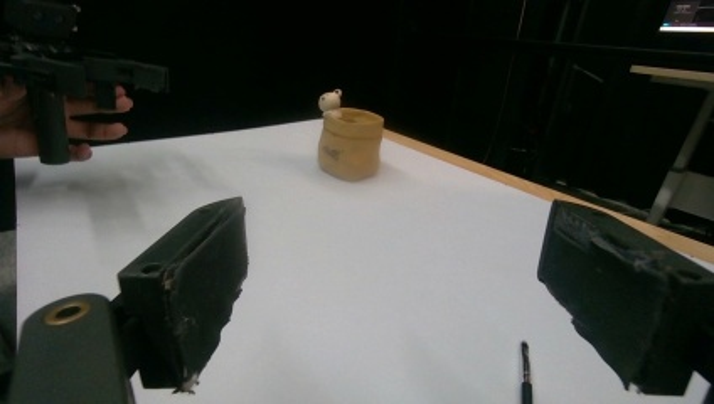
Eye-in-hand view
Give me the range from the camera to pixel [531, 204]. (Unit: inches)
That's 17.5 inches.
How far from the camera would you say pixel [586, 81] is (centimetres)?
The camera is 188.1 centimetres from pixel [586, 81].
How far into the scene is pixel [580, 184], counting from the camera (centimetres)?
206.5 centimetres.
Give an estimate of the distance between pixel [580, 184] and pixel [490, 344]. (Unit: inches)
It's about 85.9 inches.
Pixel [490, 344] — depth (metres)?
That's 0.242 metres.
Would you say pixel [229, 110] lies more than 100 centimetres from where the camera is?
no
